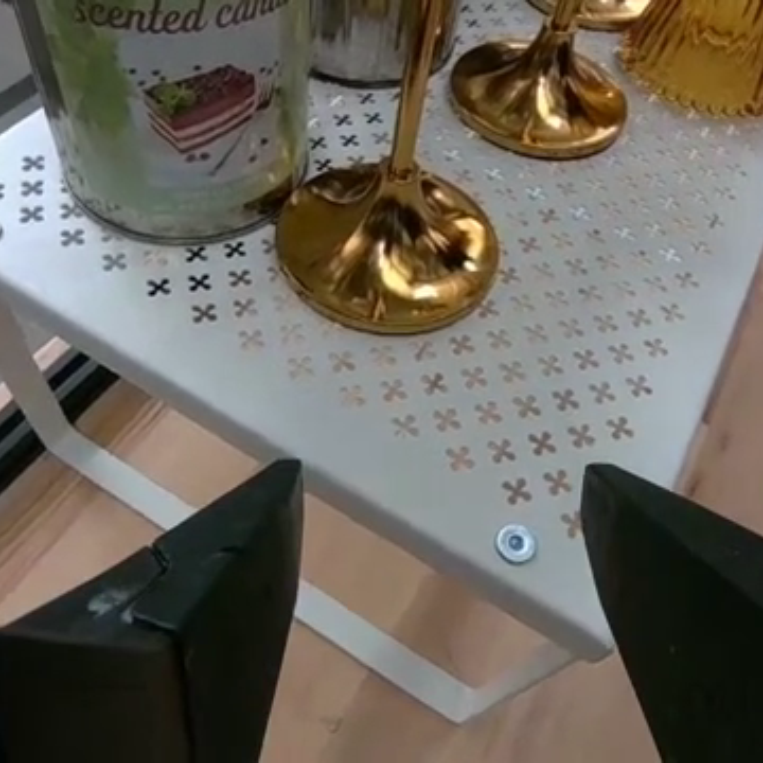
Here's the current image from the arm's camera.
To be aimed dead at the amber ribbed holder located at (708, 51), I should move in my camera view up.
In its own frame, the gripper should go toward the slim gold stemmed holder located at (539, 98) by 1.7 inches right and 2.7 inches up.
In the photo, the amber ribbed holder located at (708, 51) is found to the right of the gripper.
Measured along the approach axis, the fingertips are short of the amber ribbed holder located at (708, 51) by 7.7 inches.
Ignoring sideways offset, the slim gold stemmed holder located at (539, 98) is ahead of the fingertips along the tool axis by 6.5 inches.
